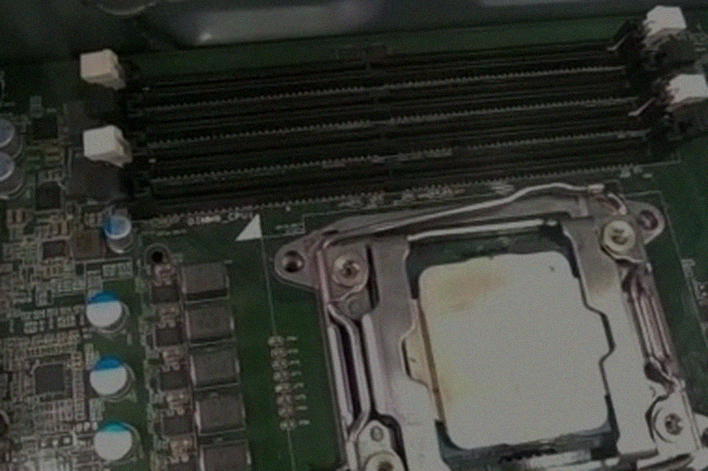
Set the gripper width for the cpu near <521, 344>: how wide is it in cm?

4.6

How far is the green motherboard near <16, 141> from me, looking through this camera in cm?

18.3

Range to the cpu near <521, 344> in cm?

17.5

